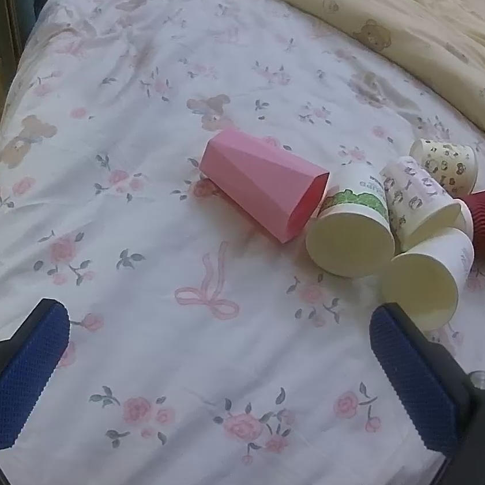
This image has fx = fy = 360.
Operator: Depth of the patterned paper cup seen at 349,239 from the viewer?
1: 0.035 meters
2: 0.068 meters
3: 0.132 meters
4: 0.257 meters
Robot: 4: 0.257 meters
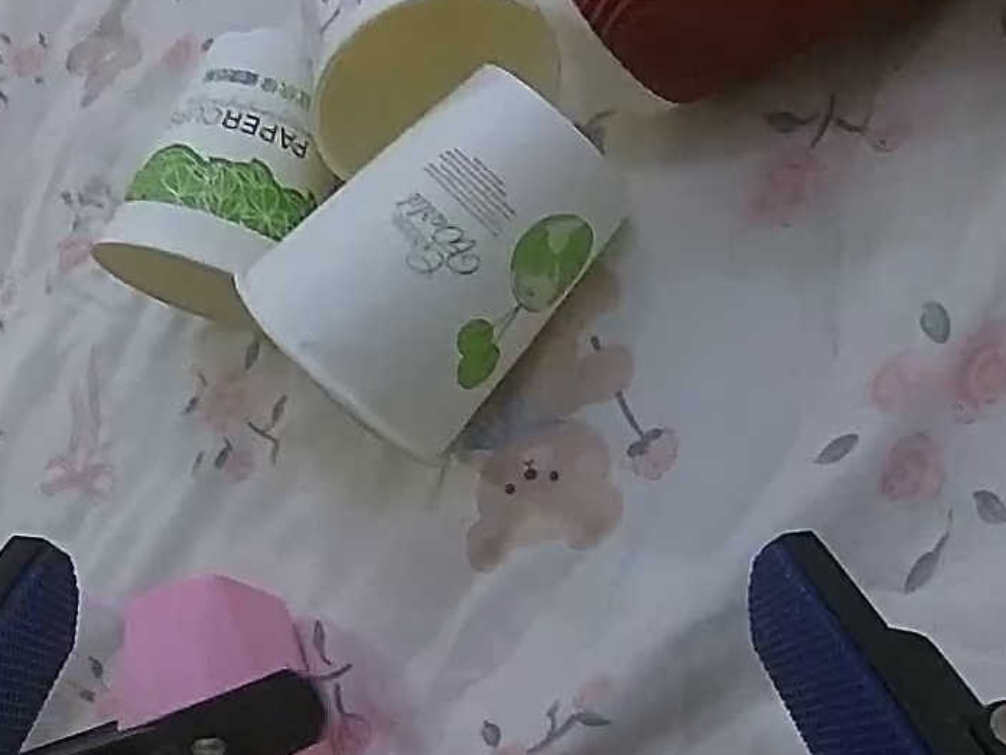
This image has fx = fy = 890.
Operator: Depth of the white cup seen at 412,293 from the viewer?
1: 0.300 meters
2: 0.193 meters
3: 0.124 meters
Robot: 2: 0.193 meters
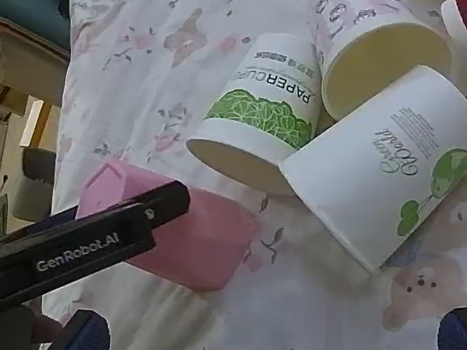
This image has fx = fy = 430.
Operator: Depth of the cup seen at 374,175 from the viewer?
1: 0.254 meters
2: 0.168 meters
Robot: 2: 0.168 meters
